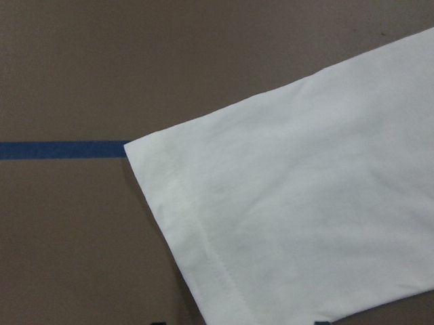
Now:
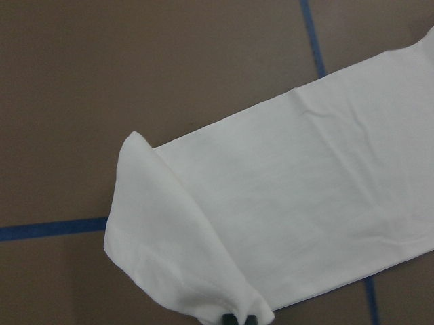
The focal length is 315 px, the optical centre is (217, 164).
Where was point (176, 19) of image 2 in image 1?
out of view
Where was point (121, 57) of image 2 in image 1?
out of view
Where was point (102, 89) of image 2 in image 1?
out of view
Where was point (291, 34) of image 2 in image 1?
out of view
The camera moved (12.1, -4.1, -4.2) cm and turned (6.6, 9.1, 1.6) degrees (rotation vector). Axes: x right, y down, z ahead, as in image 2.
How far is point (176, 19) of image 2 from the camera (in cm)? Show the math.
Match in image 1: out of view, so can't triangulate
Depth ~ 32.4 cm
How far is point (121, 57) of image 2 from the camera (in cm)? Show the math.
Match in image 1: out of view, so can't triangulate
Depth ~ 29.5 cm
